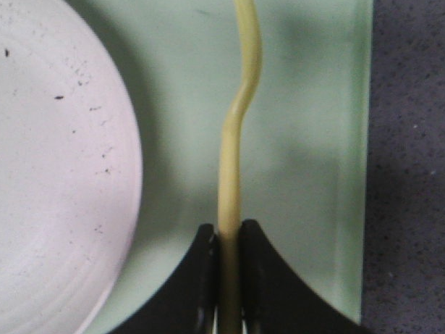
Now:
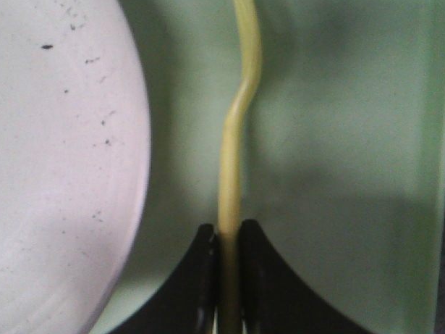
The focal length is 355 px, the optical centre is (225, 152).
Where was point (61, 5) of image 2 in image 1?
[71, 67]
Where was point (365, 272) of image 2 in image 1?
[305, 268]
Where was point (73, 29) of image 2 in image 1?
[80, 85]
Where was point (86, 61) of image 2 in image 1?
[90, 109]
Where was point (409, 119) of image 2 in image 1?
[335, 151]
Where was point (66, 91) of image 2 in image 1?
[73, 132]
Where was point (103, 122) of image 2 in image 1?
[103, 156]
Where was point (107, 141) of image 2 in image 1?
[106, 170]
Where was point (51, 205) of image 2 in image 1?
[61, 221]
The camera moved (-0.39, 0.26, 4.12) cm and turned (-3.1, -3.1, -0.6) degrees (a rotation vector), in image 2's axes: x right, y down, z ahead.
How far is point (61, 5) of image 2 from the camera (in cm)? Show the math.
In image 1: (71, 67)
Lens distortion: small
Corrected for the turn = (71, 67) rotated by (3.1, 3.1, 0.6) degrees = (92, 47)
Disparity in y = 47 - 5 = 42 px
Pixels from centre = 47 - 152 = -105 px
Depth = (focal length * move down - pixels from centre * move ahead) / disparity = (355 * 0.26 - (-105) * 4.12) / 42 = (92.3 - (-432.6)) / 42 = 524.9 / 42 = 12.5 cm
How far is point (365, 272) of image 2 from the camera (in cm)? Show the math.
In image 1: (305, 268)
Lens distortion: small
Corrected for the turn = (305, 268) rotated by (3.1, 3.1, 0.6) degrees = (323, 249)
Disparity in x = 323 - 365 = -42 px
Pixels from centre = 323 - 225 = 98 px
Depth = (focal length * move right - pixels from centre * move ahead) / disparity = (355 * (-0.39) - 98 * 4.12) / (-42) = (-138.45 - 403.76) / (-42) = -542.21 / (-42) = 12.9 cm
